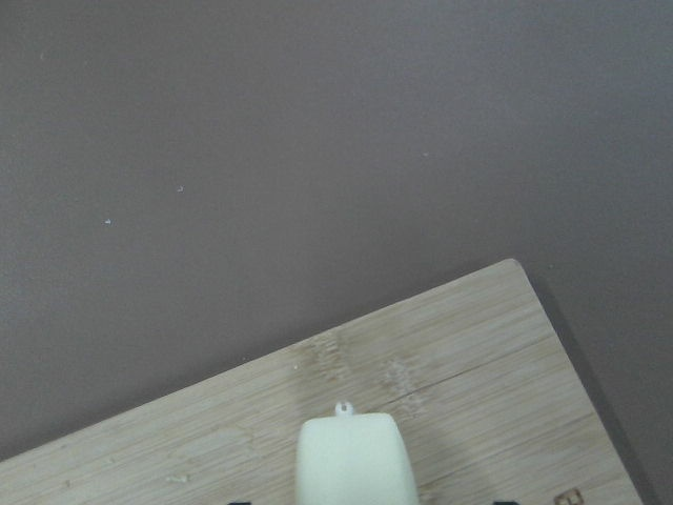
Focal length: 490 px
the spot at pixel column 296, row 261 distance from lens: 21.8 centimeters
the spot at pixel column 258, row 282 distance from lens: 21.7 centimeters
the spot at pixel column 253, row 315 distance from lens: 21.3 centimeters
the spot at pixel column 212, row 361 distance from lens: 20.9 centimeters
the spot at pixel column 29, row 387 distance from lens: 20.9 centimeters
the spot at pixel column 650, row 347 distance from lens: 20.3 centimeters
